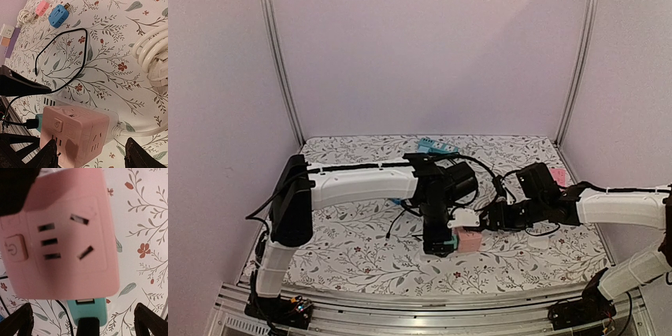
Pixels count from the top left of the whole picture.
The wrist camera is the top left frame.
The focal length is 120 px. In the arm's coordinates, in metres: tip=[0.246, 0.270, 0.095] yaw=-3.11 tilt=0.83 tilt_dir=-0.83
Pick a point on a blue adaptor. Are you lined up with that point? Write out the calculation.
Blue adaptor: at (58, 15)
Going straight down, the gripper lands at: (124, 126)
Gap right in the image ≈ -0.141 m
Gap up in the image ≈ 0.252 m
Image right, in the arm's axes = (cos(yaw), sin(yaw)) = (cos(-3.11), sin(-3.11)) = (-1.000, -0.032)
Image up, in the arm's axes = (-sin(yaw), cos(yaw)) = (0.032, -1.000)
Move = gap right * image right + gap up * image up = -0.141 * (-1.000, -0.032) + 0.252 * (0.032, -1.000) = (0.149, -0.247) m
New position = tip + move = (0.246, 0.270) + (0.149, -0.247) = (0.395, 0.023) m
Distance to move = sqrt(0.149^2 + (-0.247)^2) = 0.288 m
Lined up (within 0.02 m)? 0.288 >= 0.02, so no
